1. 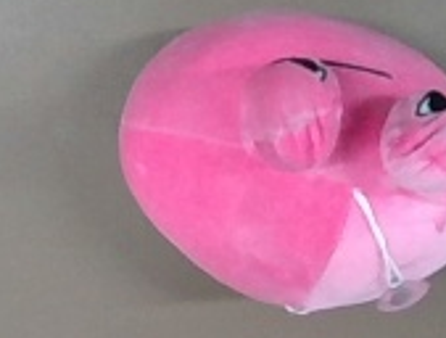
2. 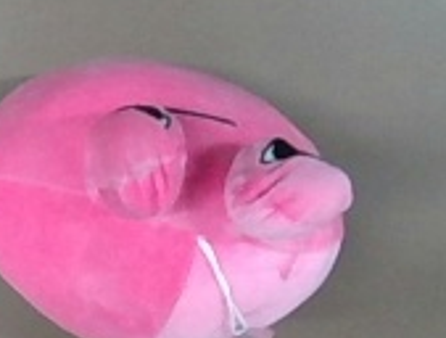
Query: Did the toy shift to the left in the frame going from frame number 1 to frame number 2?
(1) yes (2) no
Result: 1
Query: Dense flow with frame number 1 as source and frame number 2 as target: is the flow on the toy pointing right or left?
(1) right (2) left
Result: 2
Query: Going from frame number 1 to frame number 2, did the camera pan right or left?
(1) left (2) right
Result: 2
